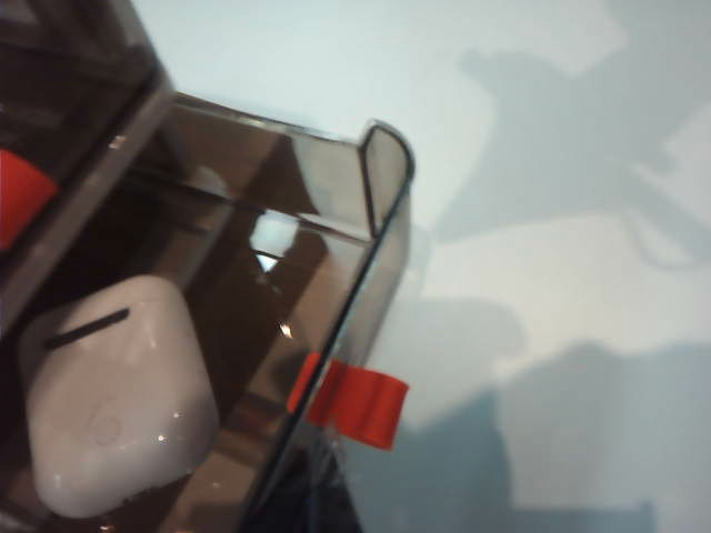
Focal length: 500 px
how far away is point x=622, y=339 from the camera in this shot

around 0.237 m

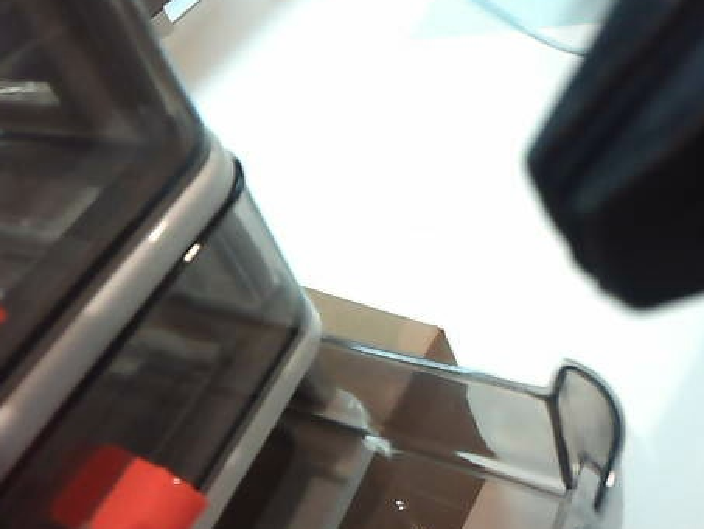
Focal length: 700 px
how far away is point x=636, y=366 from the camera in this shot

around 0.291 m

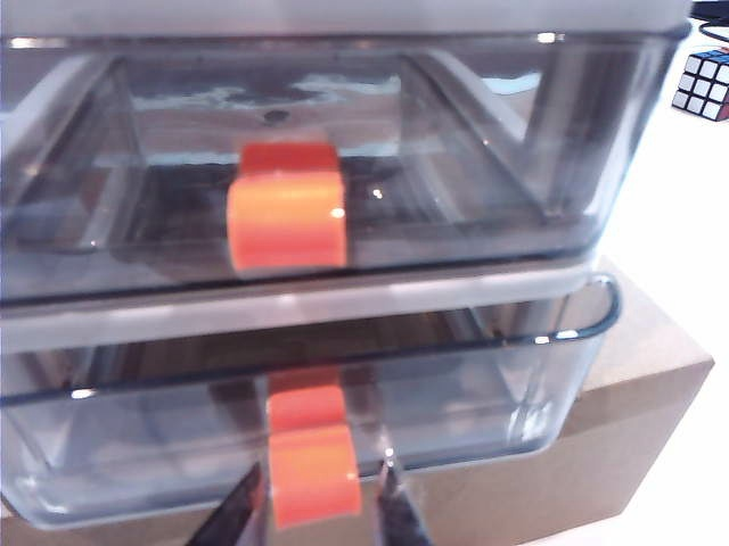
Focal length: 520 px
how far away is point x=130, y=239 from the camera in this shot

around 0.083 m

